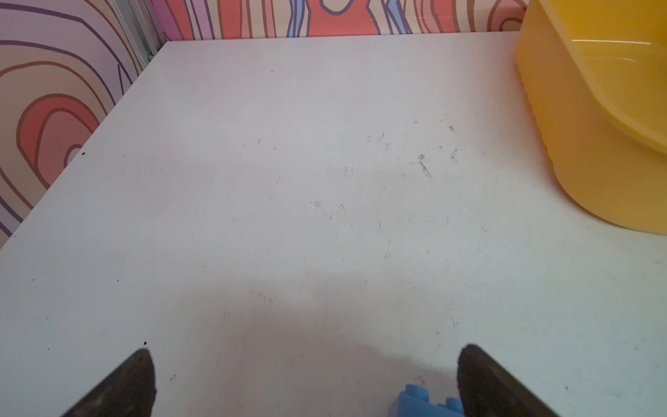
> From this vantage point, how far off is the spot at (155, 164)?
24.7 centimetres
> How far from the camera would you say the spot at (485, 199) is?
22.0 centimetres
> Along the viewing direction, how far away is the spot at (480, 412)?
9.1 centimetres
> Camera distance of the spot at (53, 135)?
28.8 centimetres
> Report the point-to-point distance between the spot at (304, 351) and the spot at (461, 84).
26.4 centimetres
